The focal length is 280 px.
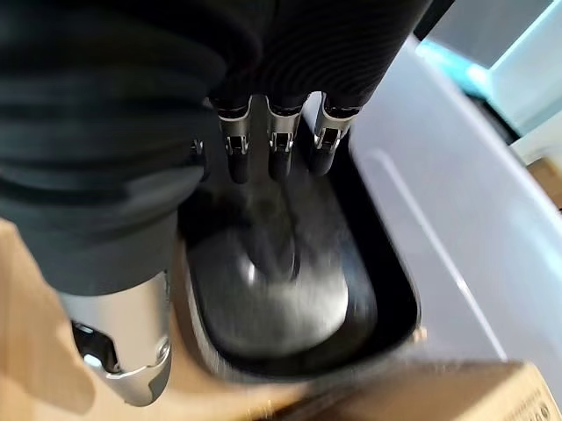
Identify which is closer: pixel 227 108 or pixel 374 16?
pixel 374 16

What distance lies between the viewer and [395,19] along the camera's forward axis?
6.4 centimetres

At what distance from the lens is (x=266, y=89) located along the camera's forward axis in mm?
82

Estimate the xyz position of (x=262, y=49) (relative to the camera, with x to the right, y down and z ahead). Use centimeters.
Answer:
(-0.1, -3.9, 6.3)

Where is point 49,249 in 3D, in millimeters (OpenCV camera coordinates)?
(-43, 5, 55)

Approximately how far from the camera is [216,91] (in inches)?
3.26

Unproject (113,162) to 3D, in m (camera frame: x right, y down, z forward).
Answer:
(-0.026, -0.010, 0.048)

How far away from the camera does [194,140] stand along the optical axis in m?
0.061

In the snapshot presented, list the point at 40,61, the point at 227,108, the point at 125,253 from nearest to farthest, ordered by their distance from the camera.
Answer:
the point at 40,61 < the point at 125,253 < the point at 227,108

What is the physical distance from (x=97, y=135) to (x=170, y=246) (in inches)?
1.23

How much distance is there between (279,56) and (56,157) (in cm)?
5.5

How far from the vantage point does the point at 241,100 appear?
117mm

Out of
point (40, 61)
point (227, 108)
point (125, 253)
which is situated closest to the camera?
point (40, 61)

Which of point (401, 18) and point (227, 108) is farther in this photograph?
point (227, 108)

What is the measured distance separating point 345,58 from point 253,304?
0.674 feet

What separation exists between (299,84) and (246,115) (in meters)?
0.057

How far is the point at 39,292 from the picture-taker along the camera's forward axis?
12.9cm

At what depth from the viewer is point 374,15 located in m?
0.061

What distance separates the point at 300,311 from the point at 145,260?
0.691 ft

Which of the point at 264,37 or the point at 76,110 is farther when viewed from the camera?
the point at 264,37

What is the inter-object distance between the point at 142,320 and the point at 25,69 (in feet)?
0.188

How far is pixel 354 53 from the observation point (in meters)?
0.072

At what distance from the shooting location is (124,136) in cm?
4.6
